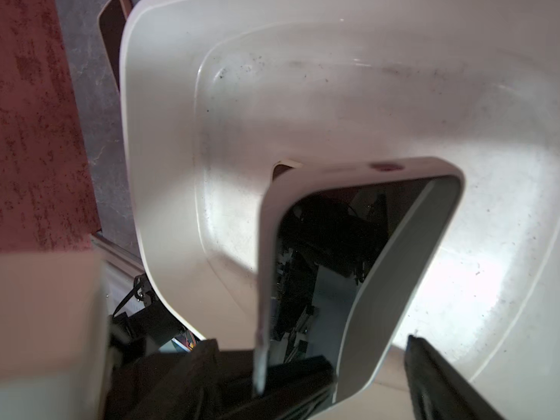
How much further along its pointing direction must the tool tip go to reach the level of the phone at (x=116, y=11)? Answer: roughly 0.330 m
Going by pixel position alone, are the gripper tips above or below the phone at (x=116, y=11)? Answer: below
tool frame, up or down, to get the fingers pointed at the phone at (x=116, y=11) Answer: up
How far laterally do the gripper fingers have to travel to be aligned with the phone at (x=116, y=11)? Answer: left by 0.248 m
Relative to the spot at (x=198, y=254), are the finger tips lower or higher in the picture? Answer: lower
